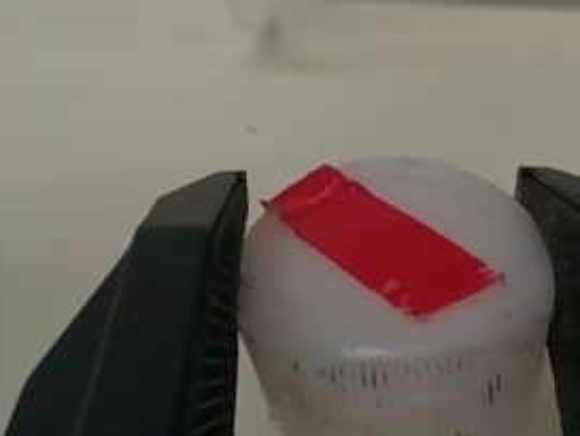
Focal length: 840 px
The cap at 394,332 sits 7.9 cm from the camera.
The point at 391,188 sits 9.1 cm from the camera.
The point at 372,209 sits 8.9 cm from the camera.
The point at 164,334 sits 6.8 cm from the camera.
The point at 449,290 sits 8.2 cm from the camera.
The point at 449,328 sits 8.0 cm from the camera.
